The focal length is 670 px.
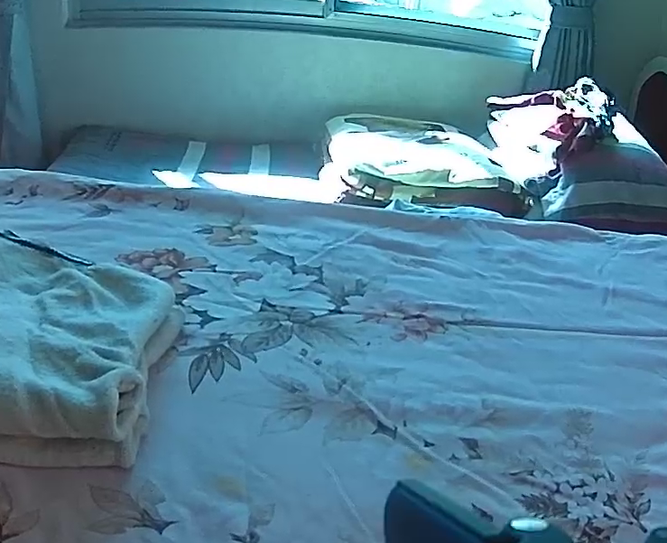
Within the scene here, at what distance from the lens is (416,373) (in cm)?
54.8

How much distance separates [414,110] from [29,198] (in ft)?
5.693

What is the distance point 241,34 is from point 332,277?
169.6 cm

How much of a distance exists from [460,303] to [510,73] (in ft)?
6.136

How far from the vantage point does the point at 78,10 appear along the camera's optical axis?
212.1 cm

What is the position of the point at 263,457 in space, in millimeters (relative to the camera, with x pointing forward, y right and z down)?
(429, -44, 122)

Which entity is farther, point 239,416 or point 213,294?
point 213,294

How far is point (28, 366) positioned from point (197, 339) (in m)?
0.171

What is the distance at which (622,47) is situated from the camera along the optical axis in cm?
219.7

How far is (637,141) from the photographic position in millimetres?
1788

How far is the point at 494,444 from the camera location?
479mm

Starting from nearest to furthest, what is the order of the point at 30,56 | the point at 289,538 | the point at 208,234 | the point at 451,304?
the point at 289,538 → the point at 451,304 → the point at 208,234 → the point at 30,56

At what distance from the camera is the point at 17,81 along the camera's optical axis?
2.010 m

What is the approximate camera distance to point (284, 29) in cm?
217.7

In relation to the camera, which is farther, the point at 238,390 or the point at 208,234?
the point at 208,234

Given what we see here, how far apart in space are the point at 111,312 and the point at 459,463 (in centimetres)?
28.9

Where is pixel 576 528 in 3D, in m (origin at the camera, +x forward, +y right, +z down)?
(0.407, 0.170, 0.163)

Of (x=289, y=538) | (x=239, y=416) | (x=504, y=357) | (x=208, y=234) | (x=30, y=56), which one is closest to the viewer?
(x=289, y=538)

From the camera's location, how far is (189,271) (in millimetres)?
669

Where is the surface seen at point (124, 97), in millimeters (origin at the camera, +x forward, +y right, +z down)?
(2196, -701, -614)

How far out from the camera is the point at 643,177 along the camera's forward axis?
64.56 inches

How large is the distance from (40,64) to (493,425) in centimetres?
214.1
